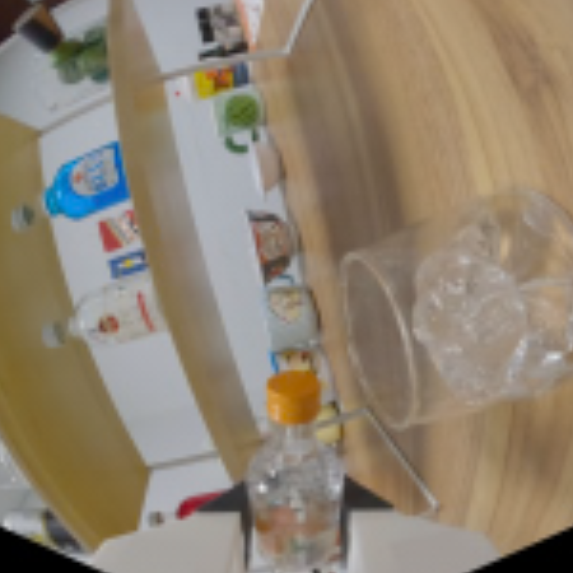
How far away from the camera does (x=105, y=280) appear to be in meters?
1.897

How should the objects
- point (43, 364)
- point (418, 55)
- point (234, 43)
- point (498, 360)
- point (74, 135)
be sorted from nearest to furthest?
point (498, 360) < point (418, 55) < point (43, 364) < point (234, 43) < point (74, 135)

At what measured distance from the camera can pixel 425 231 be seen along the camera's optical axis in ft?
0.321

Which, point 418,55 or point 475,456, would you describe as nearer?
point 418,55

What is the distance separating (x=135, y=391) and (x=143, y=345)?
35.4 cm

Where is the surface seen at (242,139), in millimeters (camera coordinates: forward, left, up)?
(1959, 274, 937)

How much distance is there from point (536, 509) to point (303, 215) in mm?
478

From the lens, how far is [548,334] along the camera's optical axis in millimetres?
76

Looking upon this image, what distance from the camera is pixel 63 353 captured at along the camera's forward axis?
0.284 m

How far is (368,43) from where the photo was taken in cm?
17.3

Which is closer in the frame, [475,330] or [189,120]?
[475,330]

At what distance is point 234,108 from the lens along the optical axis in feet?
1.775

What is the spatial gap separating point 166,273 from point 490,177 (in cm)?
16.1

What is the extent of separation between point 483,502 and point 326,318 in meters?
0.399

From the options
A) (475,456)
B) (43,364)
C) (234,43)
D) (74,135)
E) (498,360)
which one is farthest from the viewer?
(74,135)

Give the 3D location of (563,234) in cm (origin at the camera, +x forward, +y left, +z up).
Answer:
(8.1, -9.2, 2.0)

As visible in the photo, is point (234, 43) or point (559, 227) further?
point (234, 43)

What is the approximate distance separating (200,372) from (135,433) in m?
2.144

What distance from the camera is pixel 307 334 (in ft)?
1.999

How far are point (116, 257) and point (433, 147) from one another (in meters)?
2.069

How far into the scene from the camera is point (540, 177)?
93 mm

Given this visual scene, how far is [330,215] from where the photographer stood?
0.384 meters

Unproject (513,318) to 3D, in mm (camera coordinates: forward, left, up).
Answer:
(77, -63, -7)
